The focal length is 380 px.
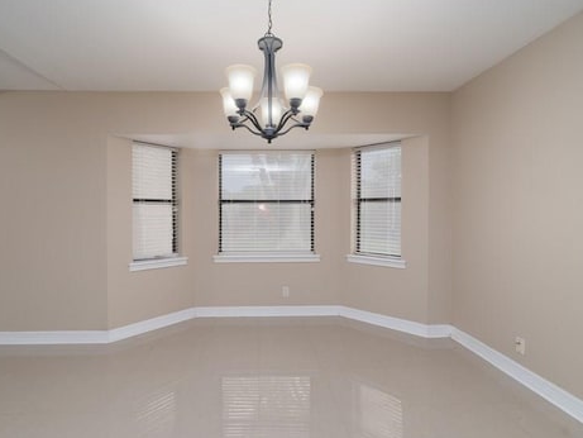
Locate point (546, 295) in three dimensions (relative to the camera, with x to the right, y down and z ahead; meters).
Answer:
(1.72, 0.52, 2.68)

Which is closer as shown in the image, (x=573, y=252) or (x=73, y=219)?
(x=573, y=252)

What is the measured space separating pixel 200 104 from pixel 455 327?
3329 mm

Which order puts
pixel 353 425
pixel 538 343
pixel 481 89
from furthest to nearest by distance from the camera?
pixel 481 89
pixel 538 343
pixel 353 425

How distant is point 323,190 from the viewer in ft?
14.8

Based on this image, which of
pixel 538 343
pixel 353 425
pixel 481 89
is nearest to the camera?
pixel 353 425

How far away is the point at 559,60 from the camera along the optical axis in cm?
255

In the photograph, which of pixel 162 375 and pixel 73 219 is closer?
pixel 162 375

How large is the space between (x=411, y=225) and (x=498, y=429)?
1.99 meters

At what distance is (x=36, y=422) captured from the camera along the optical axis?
2297 mm

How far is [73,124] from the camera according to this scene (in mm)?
3559

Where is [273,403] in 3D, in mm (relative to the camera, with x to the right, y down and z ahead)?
(-127, 1257, 2598)

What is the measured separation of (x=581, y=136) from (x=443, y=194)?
59.6 inches

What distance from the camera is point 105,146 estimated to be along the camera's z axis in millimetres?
3580

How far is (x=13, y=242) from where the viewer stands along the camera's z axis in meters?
3.52

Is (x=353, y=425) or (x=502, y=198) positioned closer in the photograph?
(x=353, y=425)

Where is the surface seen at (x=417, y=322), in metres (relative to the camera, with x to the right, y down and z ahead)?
(1.27, 1.04, 3.92)

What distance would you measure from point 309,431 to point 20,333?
3.00 meters

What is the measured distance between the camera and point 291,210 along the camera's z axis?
179 inches

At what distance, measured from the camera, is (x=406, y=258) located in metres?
3.99

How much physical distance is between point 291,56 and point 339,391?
99.0 inches

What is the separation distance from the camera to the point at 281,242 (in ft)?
14.9

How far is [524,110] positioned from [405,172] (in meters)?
1.30
